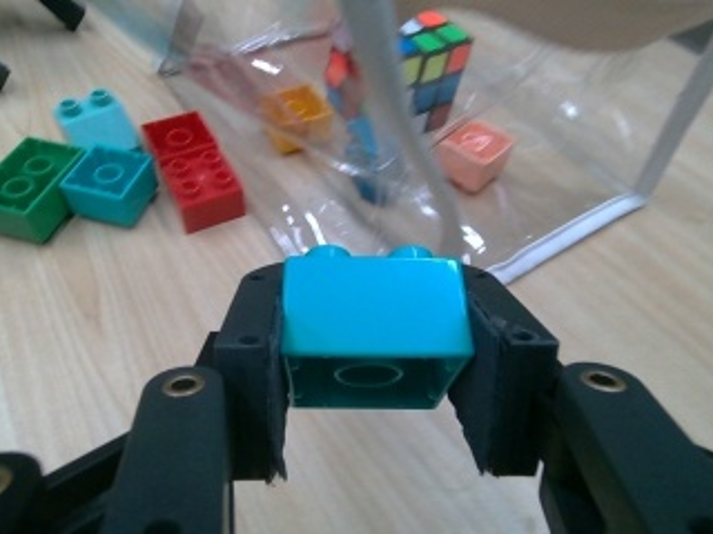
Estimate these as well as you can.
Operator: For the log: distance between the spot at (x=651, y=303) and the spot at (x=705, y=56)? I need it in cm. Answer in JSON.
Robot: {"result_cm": 11.0}
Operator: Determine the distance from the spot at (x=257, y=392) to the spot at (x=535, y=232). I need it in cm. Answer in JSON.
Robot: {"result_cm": 21.8}
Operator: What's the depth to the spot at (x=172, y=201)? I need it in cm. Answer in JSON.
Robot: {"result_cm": 24.5}
